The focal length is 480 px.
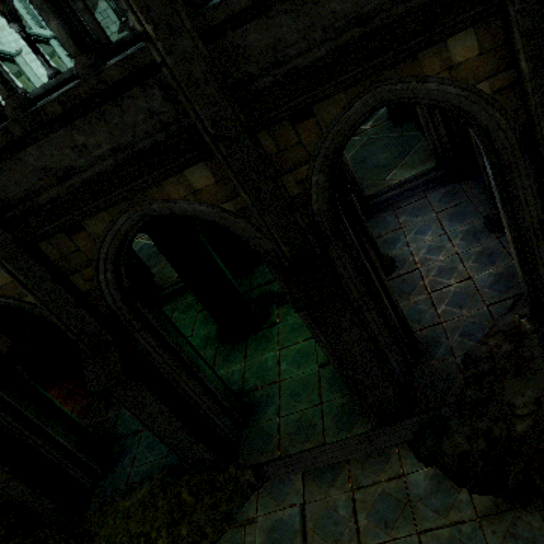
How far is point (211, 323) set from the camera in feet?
39.1

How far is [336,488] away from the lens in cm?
745

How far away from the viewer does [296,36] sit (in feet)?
15.6

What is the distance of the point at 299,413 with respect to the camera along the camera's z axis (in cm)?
856

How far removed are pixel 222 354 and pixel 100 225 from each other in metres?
5.38

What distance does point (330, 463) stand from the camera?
25.5 ft

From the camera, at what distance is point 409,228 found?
10863 millimetres

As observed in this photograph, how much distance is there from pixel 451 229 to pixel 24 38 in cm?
990

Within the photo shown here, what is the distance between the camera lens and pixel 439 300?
8.83m

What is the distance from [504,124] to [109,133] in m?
4.47

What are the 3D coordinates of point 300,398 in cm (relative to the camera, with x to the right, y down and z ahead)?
(53, 223, 879)

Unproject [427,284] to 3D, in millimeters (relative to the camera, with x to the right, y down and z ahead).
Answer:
(3017, 198, 9249)

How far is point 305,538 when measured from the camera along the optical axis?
7.10 meters

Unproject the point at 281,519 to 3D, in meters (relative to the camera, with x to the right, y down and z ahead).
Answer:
(0.15, 3.68, 7.47)

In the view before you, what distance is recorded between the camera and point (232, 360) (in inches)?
413
